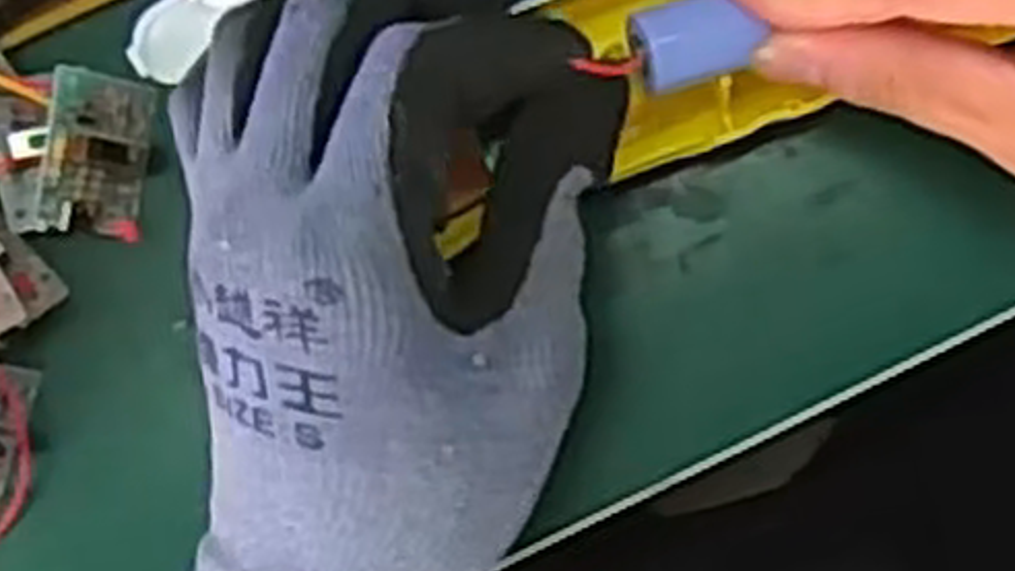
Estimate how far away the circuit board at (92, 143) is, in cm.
36.1
